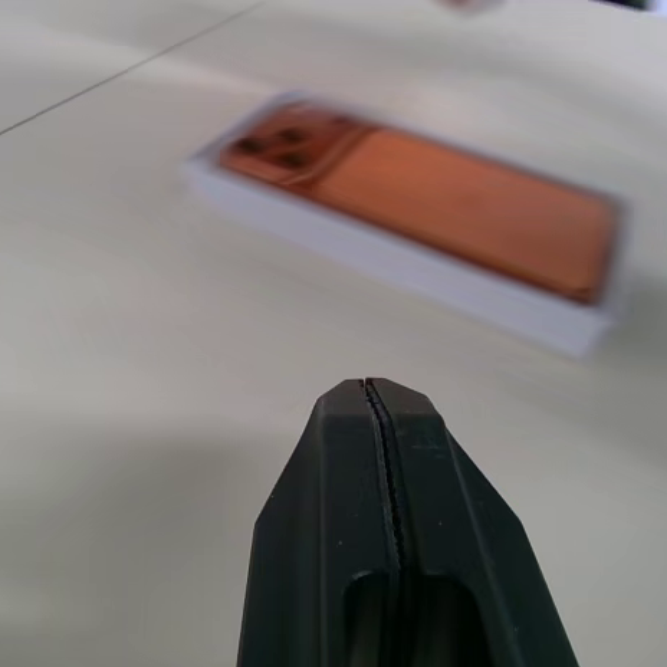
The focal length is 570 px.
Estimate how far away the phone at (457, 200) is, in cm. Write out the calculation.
Real span: about 16.8 cm
Edges: (252, 126), (610, 256)
Span in pixels = sqrt((610 - 252)^2 + (256 - 126)^2) = 381 px
Depth = focal length * real span / span in pixels = 570 * 16.8 / 381 = 25.1 cm
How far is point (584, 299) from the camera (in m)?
0.208
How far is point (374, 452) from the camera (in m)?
0.071
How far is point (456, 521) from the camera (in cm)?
6.3
